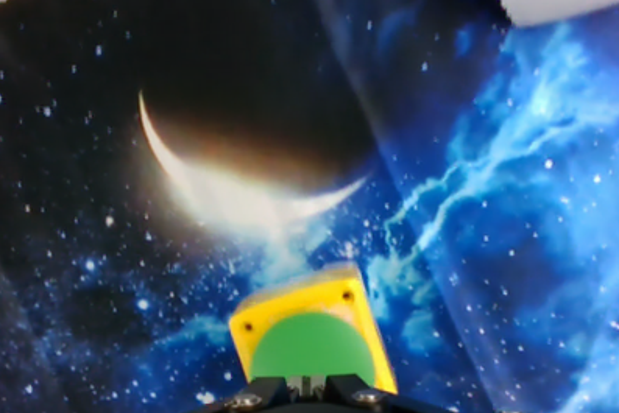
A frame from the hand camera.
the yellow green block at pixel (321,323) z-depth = 327 mm.
